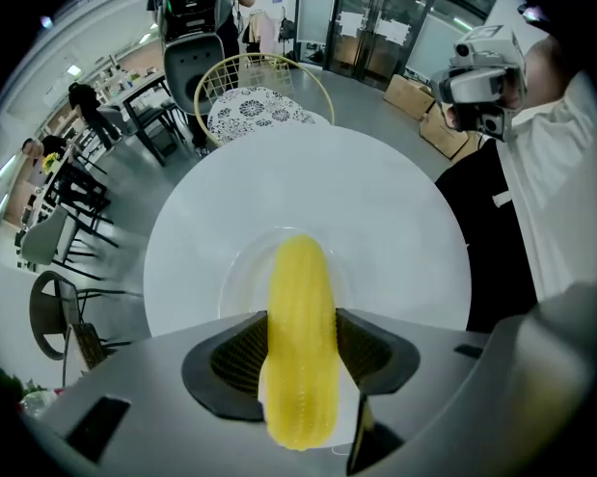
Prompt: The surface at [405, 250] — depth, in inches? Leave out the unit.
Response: 6.4

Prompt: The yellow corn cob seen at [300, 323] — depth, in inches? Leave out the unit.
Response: 3.9

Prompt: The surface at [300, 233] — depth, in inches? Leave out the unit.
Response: 6.4

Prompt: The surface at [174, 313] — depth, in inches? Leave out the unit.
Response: 4.9

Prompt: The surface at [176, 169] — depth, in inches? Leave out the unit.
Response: 41.7

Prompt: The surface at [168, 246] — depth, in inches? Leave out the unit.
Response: 5.9

